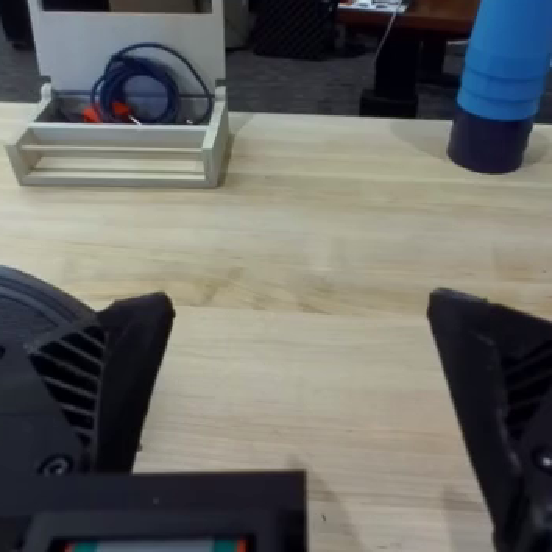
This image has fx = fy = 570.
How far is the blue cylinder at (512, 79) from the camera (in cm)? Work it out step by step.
Physical size ≈ 6.9 cm
Endpoints: (464, 70), (544, 85)
Size in pixels = √((544 − 464)² + (85 − 70)²) = 81 px
Distance = focal length × physical size ÷ size in pixels = 570 × 6.9 ÷ 81 = 48.6 cm
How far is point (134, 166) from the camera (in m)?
0.527
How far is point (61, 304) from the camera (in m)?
0.307
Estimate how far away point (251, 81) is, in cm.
289.5
